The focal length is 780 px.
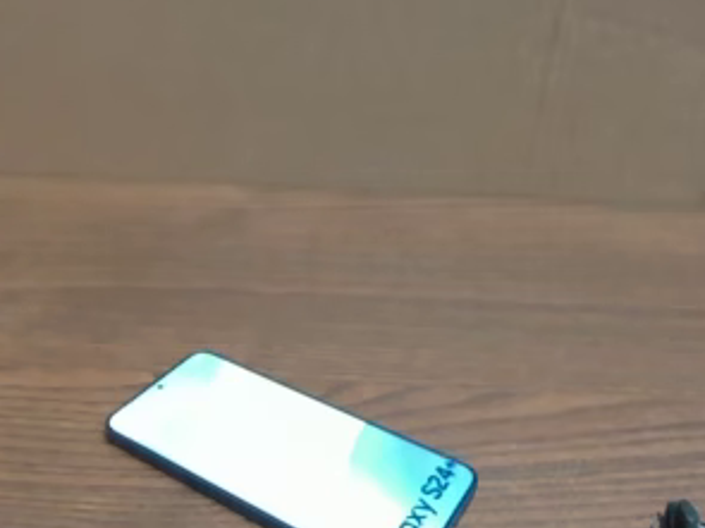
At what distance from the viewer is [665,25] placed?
23.05 inches

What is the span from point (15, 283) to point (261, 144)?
226 mm

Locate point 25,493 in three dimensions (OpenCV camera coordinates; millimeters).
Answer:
(-140, 98, 319)

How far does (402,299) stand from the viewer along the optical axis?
0.484 meters

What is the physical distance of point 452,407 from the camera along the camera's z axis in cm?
39.5

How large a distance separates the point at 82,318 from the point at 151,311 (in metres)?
0.040

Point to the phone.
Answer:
(292, 471)

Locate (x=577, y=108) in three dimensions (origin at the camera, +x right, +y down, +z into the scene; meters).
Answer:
(0.170, -0.119, 0.612)

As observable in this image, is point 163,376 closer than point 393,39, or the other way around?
point 163,376

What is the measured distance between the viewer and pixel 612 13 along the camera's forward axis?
0.580 m

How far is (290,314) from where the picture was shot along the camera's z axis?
0.460m

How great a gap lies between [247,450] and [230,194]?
300 millimetres

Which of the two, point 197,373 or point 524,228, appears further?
point 524,228

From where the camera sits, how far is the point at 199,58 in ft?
1.898

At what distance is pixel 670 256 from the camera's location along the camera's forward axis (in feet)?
1.840

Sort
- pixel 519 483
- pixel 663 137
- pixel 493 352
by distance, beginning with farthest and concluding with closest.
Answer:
pixel 663 137, pixel 493 352, pixel 519 483

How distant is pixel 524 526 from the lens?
1.081ft

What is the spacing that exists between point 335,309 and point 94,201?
0.745ft
